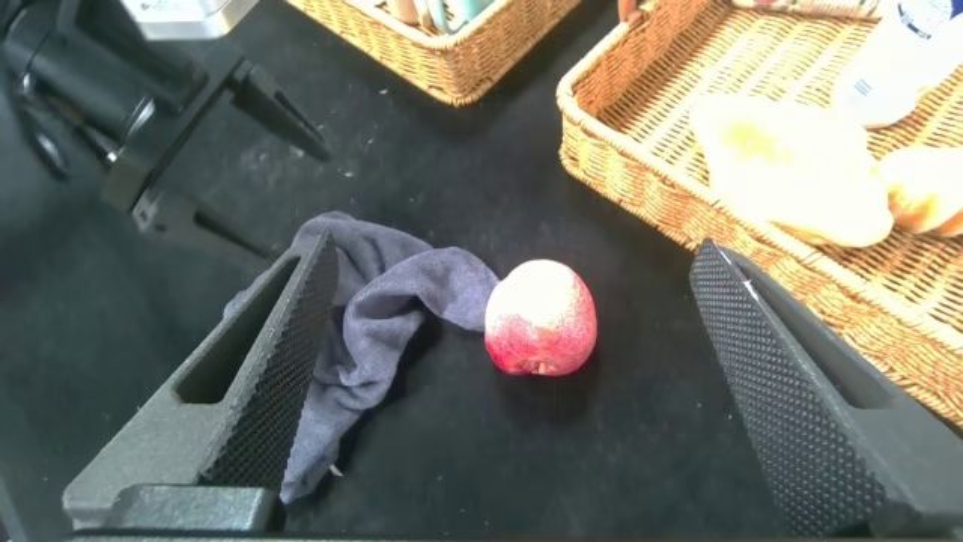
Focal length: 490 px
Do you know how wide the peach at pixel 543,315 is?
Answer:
The peach at pixel 543,315 has a width of 66 millimetres.
